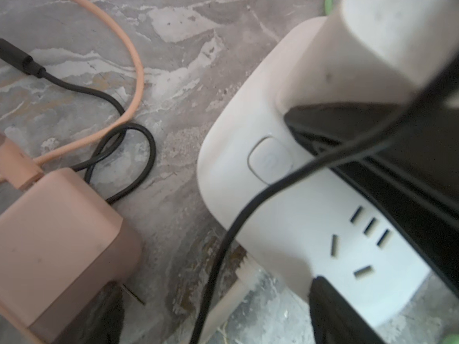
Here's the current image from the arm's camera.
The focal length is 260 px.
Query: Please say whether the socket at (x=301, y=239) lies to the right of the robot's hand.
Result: Yes.
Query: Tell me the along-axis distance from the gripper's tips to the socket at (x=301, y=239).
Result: ~0.012 metres.
